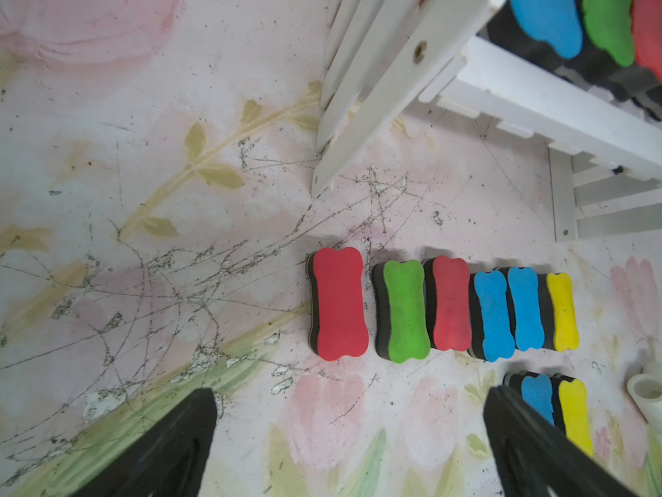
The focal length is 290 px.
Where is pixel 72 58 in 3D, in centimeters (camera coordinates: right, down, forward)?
(-15.9, -11.0, 18.6)

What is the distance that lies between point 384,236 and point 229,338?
137 mm

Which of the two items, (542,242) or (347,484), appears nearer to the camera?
(347,484)

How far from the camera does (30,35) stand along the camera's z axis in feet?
0.594

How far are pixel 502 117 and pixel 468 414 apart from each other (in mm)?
234

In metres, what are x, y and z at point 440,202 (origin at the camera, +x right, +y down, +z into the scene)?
(0.104, -0.041, 0.263)

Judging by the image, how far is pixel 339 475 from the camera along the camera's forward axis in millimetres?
204

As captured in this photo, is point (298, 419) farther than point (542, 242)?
No

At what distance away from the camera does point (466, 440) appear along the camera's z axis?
9.43 inches

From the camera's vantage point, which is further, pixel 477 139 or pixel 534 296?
pixel 477 139

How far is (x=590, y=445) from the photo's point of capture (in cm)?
25.7

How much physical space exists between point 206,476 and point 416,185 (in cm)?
25.1

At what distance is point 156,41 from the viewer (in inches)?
7.98

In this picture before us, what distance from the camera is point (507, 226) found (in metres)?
0.287

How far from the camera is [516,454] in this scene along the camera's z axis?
79 millimetres

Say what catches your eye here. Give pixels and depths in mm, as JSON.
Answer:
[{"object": "shelf", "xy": [393, 77], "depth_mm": 110}, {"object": "erasers", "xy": [402, 311], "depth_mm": 213}]

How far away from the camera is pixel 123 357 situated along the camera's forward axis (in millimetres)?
176

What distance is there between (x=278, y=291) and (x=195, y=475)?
123 mm
